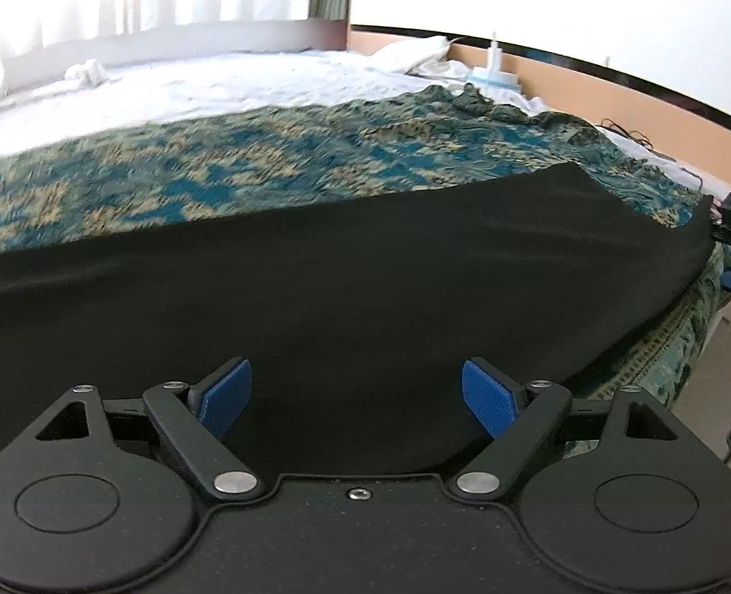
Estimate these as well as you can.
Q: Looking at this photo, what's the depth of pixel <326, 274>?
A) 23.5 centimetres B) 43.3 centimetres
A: A
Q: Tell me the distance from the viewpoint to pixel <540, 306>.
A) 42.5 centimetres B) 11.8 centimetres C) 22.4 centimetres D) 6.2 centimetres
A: C
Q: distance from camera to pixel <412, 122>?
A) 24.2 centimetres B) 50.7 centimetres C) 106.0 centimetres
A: B
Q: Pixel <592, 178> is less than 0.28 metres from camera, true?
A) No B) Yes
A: A
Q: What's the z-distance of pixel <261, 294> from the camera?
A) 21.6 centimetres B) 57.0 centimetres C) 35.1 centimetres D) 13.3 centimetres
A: A
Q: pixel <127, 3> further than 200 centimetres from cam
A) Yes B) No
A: B
